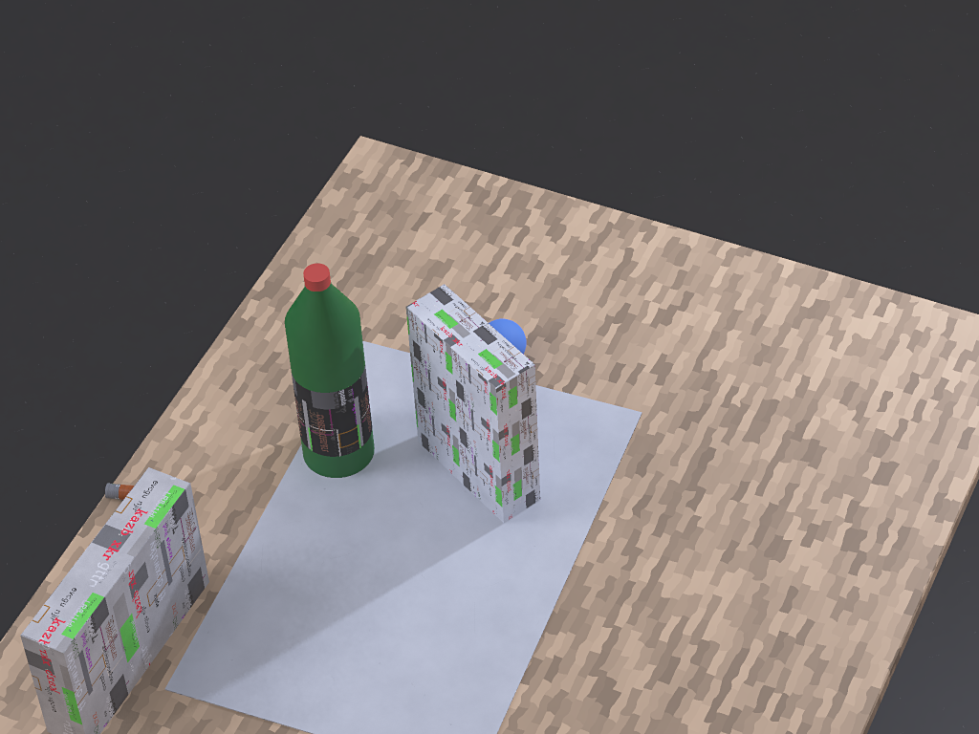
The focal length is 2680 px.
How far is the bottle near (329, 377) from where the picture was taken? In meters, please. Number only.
3.1
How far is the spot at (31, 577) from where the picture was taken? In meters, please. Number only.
4.2
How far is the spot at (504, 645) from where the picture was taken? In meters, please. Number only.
3.1
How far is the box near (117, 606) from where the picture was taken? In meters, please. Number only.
2.9
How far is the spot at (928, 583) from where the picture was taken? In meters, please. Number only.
3.1
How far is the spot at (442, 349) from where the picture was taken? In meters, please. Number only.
3.1
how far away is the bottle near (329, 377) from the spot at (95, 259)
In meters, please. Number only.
1.6
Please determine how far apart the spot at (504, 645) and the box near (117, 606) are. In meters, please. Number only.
0.4
